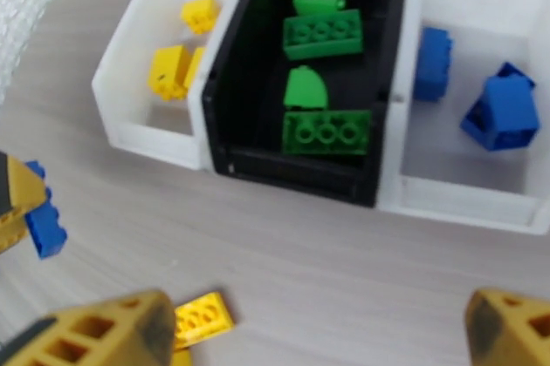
Would moving the gripper right in the camera's view bring it closer to the small yellow lego at (166, 77)? no
If the gripper's lateral error is its position minus the small yellow lego at (166, 77)'s, with rightward positive in the camera view, is that error positive or negative? positive
